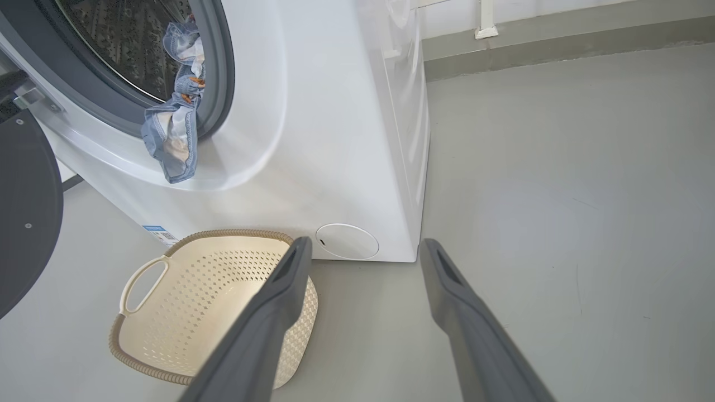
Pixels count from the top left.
How far is the wall skirting at (558,33) from me, looking through this camera? A rough figure will do.
About 766 mm
How far apart are the wall skirting at (558,33) and the basket at (213,302) in real space, point to point? A rough figure will do.
About 1143 mm
How far does the camera sit from the basket at (213,302)? A rough figure will do.
About 559 mm
